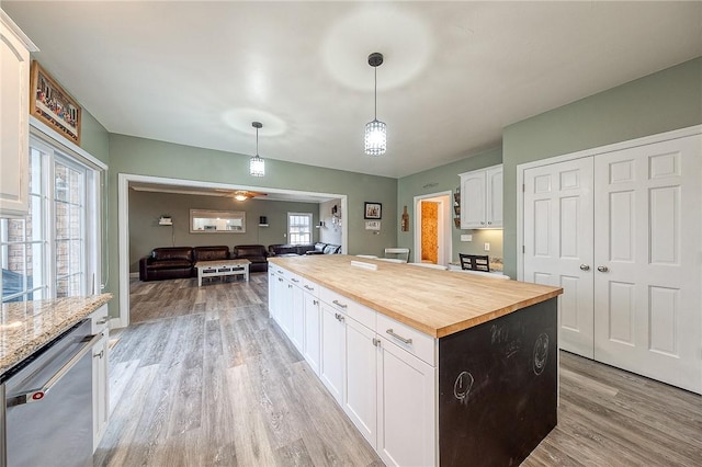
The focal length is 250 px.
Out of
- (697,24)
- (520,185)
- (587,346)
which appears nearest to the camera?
(697,24)

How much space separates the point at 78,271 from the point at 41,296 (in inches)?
31.1

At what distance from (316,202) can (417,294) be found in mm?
8789

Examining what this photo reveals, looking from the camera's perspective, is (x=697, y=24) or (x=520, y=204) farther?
(x=520, y=204)

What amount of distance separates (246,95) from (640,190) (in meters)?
3.61

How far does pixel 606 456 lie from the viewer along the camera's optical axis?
140cm

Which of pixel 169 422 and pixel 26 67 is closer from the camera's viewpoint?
pixel 26 67

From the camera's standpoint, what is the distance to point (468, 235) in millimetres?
4445

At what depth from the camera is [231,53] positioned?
184 centimetres

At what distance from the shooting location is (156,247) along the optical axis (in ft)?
24.4

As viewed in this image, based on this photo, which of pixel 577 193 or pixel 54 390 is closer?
pixel 54 390

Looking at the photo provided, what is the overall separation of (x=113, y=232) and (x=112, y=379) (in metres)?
2.05

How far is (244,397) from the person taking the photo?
1.92 meters

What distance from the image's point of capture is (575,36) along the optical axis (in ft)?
5.57

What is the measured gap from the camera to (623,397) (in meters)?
1.90

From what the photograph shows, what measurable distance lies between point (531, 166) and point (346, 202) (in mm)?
3220

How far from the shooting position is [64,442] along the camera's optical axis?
3.28 feet

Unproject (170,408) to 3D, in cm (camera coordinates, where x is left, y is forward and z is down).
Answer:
(127, 179, 124)

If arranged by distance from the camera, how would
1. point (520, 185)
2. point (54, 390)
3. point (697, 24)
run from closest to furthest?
point (54, 390), point (697, 24), point (520, 185)

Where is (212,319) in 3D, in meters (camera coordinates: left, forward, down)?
(1.99, 3.64, 1.24)

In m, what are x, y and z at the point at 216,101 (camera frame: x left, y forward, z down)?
(1.34, 2.52, -1.31)

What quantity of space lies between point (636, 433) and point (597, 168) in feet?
6.93

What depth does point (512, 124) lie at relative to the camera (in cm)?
304
